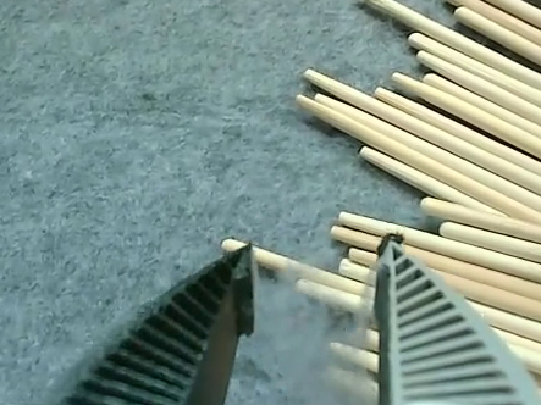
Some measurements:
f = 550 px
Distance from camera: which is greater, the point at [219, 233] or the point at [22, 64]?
point at [22, 64]
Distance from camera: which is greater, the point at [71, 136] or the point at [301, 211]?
point at [71, 136]
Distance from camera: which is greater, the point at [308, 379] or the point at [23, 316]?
point at [23, 316]
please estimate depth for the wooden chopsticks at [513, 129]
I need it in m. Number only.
0.185
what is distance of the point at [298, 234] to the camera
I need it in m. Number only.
0.196
